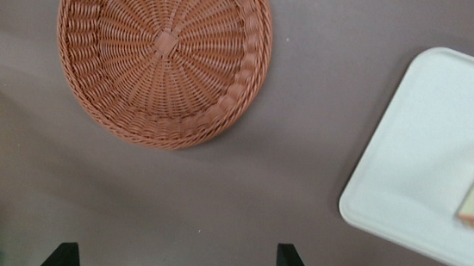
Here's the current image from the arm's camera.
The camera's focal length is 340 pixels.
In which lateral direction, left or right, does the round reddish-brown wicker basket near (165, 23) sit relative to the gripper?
left
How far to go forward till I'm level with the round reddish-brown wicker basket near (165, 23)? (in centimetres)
34.4
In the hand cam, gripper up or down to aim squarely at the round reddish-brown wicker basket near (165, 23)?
up
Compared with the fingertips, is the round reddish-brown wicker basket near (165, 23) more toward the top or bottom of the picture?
top
